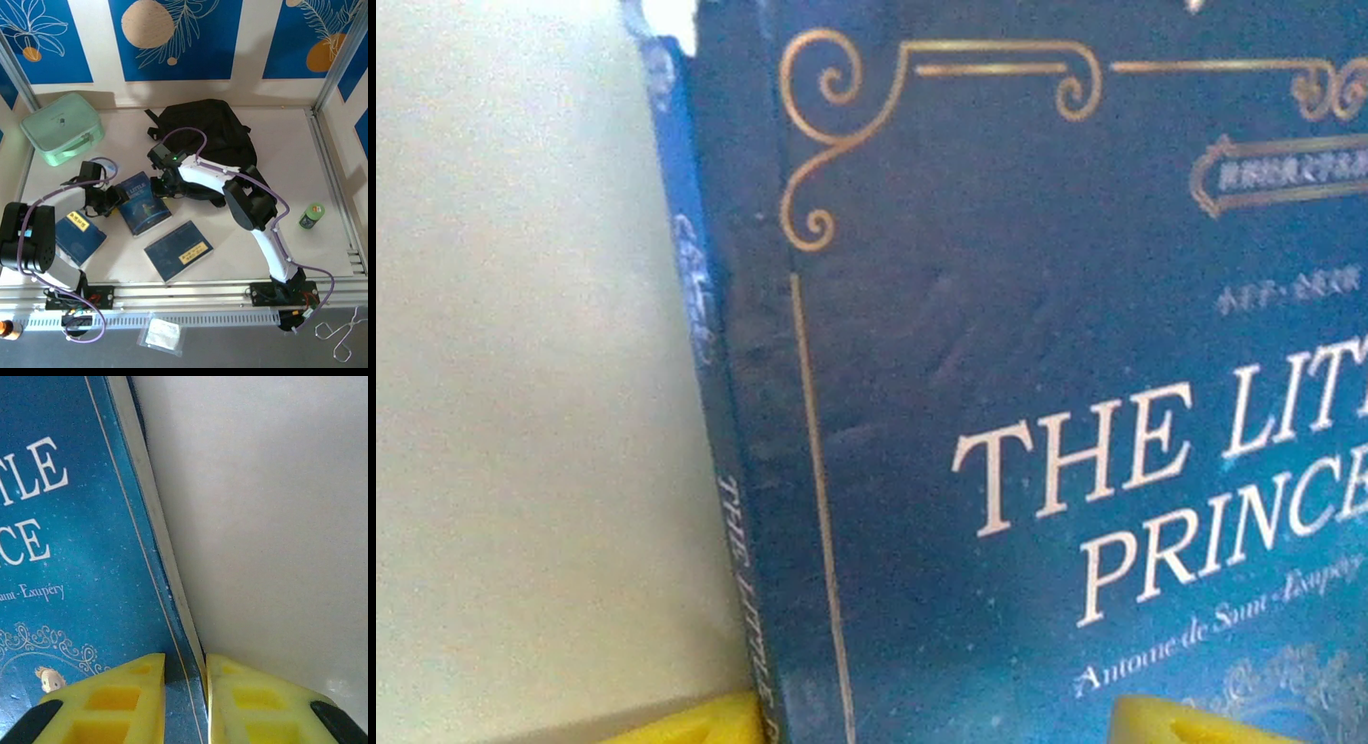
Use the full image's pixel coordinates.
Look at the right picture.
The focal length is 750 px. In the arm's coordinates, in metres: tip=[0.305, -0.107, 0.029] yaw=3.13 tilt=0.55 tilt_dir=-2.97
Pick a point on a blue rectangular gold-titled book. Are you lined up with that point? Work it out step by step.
Blue rectangular gold-titled book: pixel (1122, 439)
Where the gripper would land: (944, 736)
Error right in the image ~ 0.023 m
Error up in the image ~ 0.035 m
Image right, in the arm's axes = (cos(yaw), sin(yaw)) = (cos(3.13), sin(3.13)) = (-1.000, 0.012)
Image up, in the arm's axes = (-sin(yaw), cos(yaw)) = (-0.012, -1.000)
Move = error right * image right + error up * image up = 0.023 * (-1.000, 0.012) + 0.035 * (-0.012, -1.000) = (-0.023, -0.035) m
Goal = tip + move = (0.305, -0.107) + (-0.023, -0.035) = (0.282, -0.142) m
Distance to move = sqrt((-0.023)**2 + (-0.035)**2) = 0.042 m
Lined up (within 0.02 m)? 0.042 >= 0.02, so no
